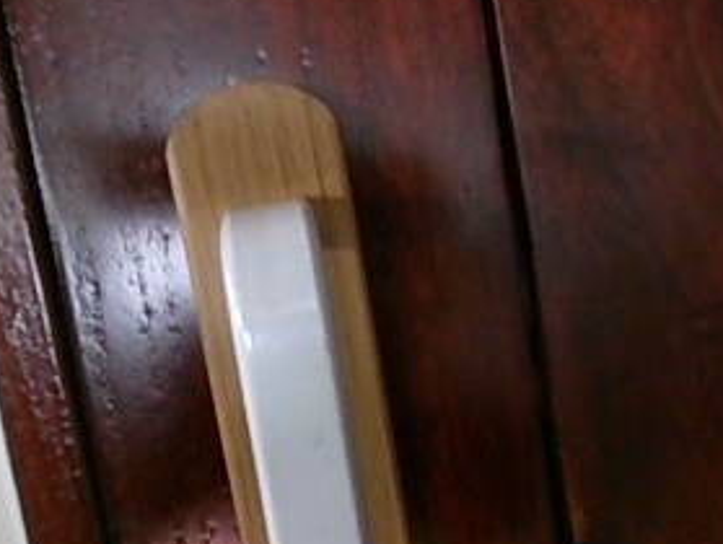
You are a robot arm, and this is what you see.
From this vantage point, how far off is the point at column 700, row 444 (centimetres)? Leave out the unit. 17.5
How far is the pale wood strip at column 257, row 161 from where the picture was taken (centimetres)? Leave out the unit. 16.6
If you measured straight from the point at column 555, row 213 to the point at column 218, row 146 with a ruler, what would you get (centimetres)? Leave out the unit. 5.7
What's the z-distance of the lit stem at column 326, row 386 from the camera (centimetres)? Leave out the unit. no lit stem in view
